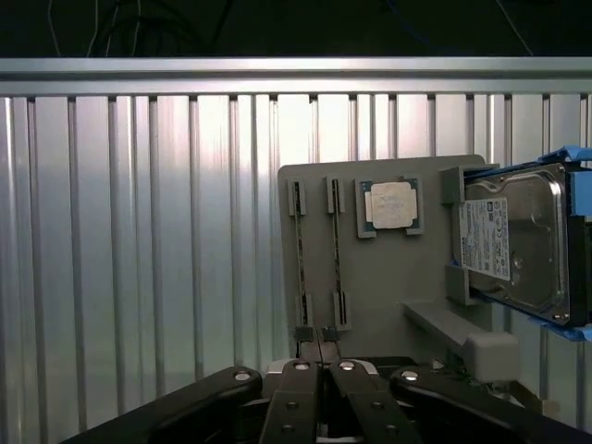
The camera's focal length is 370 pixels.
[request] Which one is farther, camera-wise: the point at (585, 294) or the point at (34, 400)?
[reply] point at (34, 400)
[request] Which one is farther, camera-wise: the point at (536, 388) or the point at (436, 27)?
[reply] point at (436, 27)
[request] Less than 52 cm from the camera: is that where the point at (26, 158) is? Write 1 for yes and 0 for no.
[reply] 1
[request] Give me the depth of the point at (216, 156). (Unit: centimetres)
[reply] 36.3
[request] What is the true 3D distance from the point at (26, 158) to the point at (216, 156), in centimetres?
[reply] 19.0
